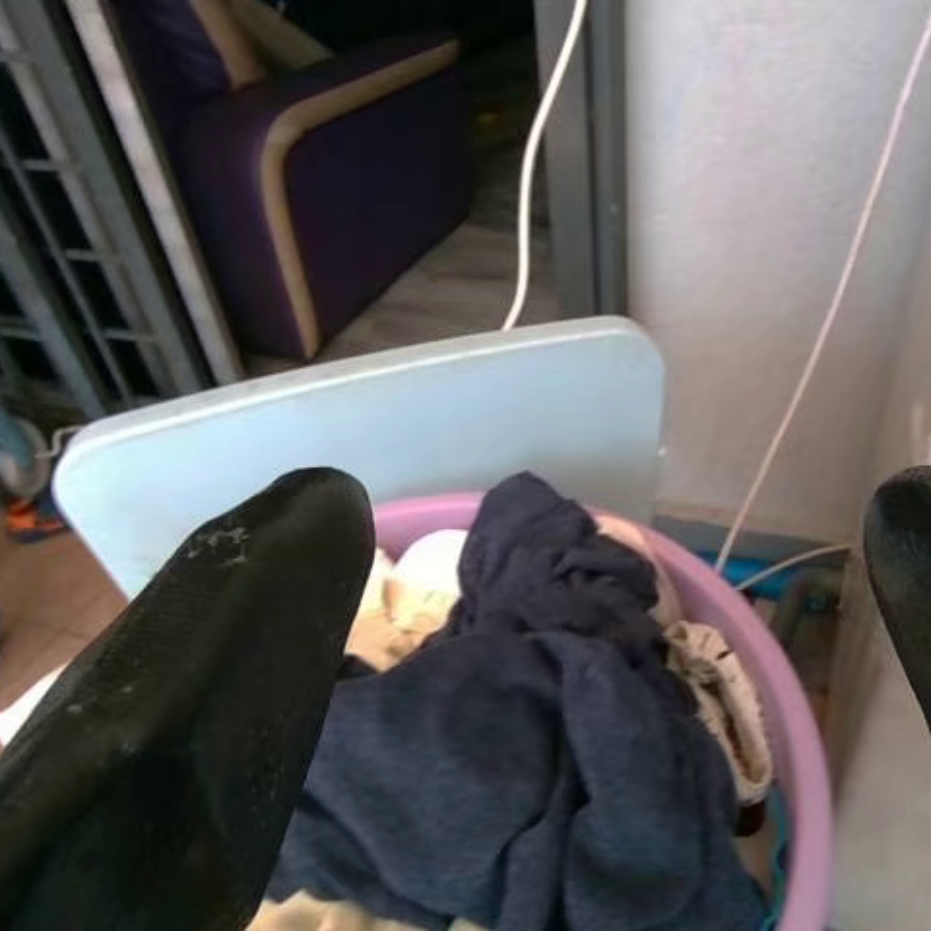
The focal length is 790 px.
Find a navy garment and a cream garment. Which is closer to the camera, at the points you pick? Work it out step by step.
Navy garment: pixel (520, 780), depth ~ 26.3 cm
Cream garment: pixel (703, 660), depth ~ 40.0 cm
Comparison: 26.3 < 40.0
Closer: navy garment
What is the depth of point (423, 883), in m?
0.251
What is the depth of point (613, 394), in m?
0.527
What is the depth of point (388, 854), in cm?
25.2
